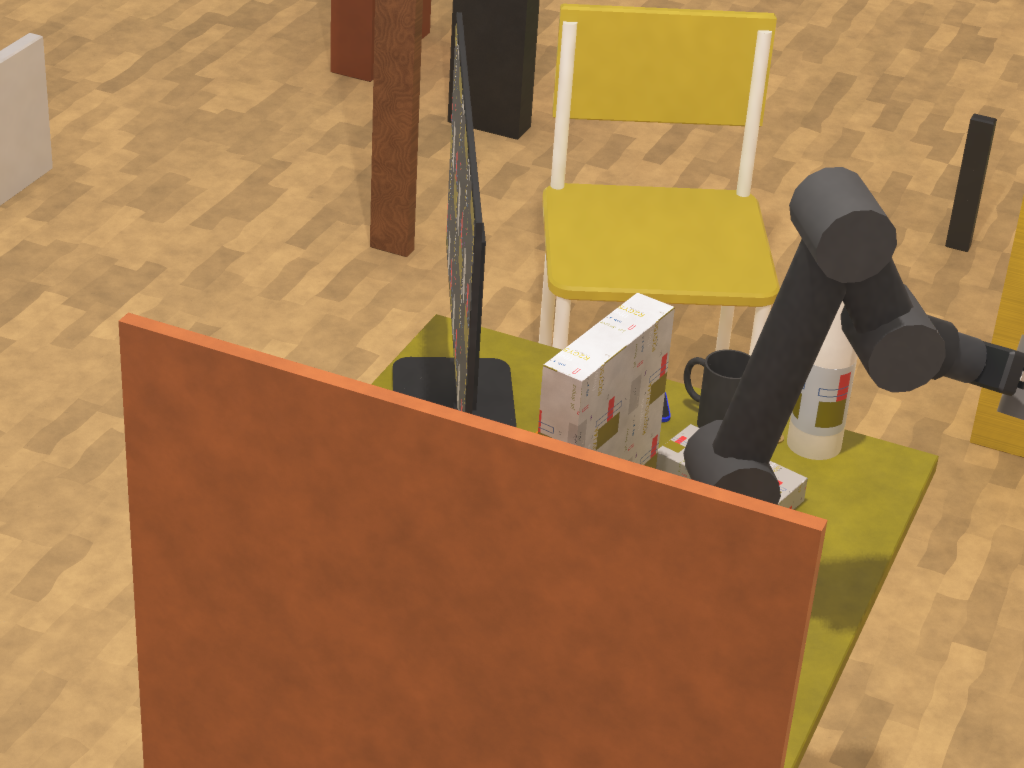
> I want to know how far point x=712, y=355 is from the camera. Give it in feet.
9.5
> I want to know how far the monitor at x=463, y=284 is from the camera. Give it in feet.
8.7
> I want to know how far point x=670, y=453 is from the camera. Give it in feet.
9.2
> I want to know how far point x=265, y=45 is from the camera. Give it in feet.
19.0
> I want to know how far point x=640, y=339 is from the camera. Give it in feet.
8.4
